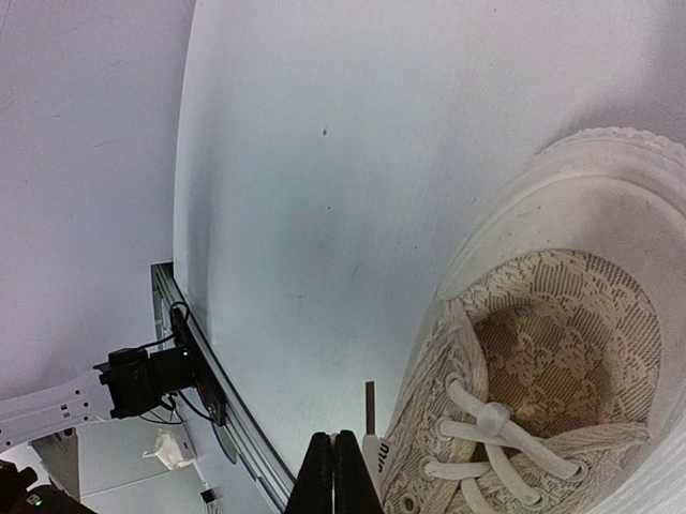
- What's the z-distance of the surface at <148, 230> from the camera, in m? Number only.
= 0.54
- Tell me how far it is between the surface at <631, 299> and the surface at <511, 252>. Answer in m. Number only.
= 0.03
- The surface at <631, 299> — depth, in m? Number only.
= 0.06
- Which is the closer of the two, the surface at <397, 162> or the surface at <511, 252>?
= surface at <511, 252>
